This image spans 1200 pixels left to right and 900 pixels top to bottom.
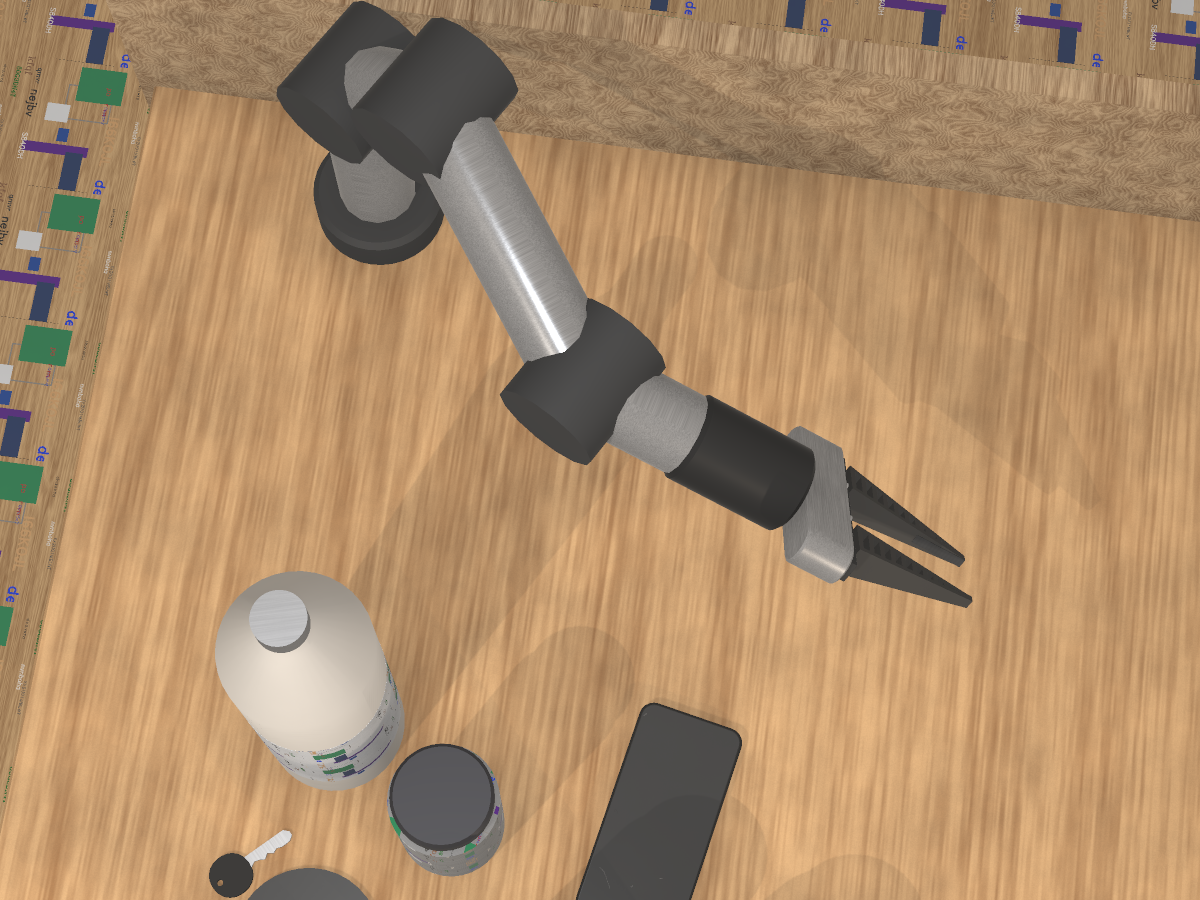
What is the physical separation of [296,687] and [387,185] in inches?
15.76

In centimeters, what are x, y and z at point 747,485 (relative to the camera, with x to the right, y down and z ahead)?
(8.6, 2.1, 135.4)

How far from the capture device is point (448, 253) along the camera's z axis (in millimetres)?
1582

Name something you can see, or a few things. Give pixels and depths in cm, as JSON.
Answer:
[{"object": "jar", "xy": [446, 809], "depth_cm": 134.4}]

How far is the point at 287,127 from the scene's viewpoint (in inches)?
63.28

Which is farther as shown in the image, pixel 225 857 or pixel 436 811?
pixel 225 857

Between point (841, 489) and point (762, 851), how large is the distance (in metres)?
0.247

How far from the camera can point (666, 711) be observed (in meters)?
1.485

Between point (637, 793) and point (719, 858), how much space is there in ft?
0.217

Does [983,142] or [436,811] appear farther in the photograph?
[983,142]

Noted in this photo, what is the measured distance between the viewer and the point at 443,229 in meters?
1.587

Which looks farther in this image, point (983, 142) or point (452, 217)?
point (983, 142)

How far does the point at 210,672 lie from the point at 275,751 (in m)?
0.145

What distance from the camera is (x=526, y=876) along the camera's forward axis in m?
1.462

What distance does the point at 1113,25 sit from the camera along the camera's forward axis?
2546 mm

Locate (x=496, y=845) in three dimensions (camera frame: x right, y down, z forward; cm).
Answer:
(-6.4, 24.6, 144.2)

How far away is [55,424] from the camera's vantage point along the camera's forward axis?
7.873 feet

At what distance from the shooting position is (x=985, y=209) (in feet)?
5.238
